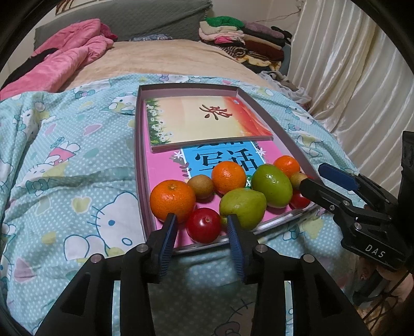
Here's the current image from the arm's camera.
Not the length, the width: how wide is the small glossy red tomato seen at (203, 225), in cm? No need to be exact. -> ~3 centimeters
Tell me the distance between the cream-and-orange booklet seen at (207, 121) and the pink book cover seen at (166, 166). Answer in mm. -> ~104 millimeters
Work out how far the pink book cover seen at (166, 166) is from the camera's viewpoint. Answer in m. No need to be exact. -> ~0.19 meters
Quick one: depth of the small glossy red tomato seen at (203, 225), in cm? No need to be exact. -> ~12 centimeters
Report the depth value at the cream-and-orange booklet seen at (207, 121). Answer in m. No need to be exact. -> ~0.24 meters
